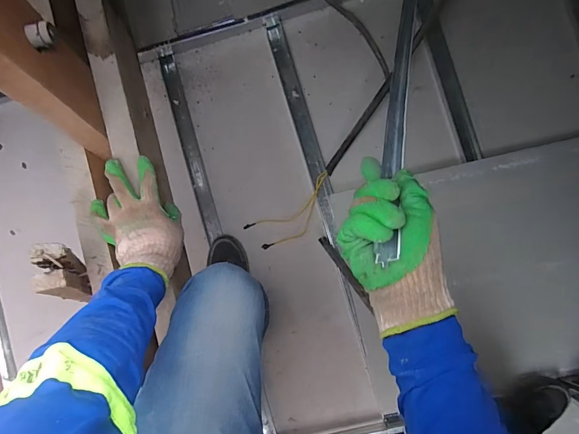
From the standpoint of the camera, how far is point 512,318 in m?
0.931

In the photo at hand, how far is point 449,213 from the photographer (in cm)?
102.0

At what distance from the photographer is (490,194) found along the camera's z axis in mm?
956

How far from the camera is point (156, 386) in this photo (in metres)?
0.396

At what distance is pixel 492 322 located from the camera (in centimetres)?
96.1

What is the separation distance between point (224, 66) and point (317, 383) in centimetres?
95.4

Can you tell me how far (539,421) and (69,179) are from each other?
1080 millimetres

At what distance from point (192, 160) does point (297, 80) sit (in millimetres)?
383

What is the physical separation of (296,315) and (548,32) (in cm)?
112.4

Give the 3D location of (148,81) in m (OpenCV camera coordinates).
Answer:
(-0.413, -0.392, 1.081)

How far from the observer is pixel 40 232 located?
3.439 feet

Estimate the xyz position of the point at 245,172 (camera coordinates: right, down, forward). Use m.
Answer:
(-0.127, -0.124, 1.040)

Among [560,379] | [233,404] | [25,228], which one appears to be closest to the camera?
[233,404]

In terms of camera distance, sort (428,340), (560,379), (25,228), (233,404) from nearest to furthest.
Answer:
(428,340)
(233,404)
(560,379)
(25,228)

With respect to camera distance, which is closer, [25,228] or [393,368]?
[393,368]

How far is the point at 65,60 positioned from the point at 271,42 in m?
0.722

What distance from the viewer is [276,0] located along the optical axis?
108.8 cm

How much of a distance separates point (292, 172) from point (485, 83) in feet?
2.199

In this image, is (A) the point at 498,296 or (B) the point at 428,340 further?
(A) the point at 498,296

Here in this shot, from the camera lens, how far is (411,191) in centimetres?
36.6

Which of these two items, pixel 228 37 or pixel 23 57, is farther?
pixel 228 37

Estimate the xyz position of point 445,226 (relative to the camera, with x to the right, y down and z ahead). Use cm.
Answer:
(44.6, 3.2, 103.1)

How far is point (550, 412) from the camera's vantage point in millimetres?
803
